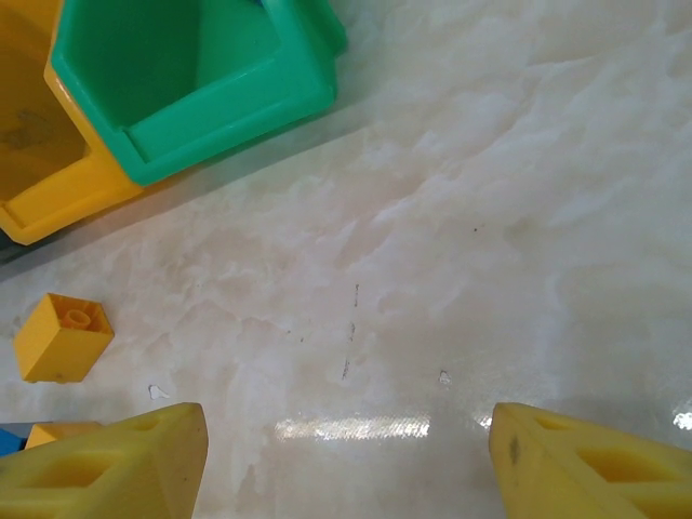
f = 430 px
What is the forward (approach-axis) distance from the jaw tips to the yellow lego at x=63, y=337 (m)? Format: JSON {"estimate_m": 0.121}
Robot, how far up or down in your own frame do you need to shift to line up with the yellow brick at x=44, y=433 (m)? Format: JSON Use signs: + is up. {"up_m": -0.091}
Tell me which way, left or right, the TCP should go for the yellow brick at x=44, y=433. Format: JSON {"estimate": "left"}
